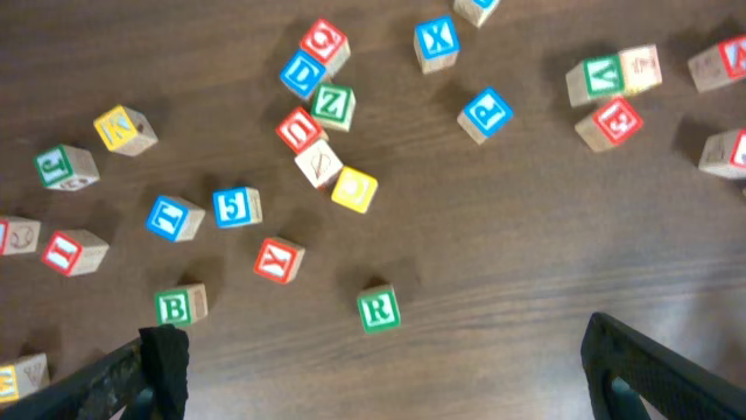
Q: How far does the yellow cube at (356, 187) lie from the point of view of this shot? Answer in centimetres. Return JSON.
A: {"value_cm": 32}
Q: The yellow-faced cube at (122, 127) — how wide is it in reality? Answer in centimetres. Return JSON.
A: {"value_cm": 4}
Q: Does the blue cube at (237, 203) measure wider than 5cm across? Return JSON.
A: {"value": false}
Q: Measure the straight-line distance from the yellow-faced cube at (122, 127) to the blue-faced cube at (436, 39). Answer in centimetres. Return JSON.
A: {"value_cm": 28}
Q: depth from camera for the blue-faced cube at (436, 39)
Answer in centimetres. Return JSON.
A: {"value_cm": 31}
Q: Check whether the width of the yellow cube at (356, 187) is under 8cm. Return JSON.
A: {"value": true}
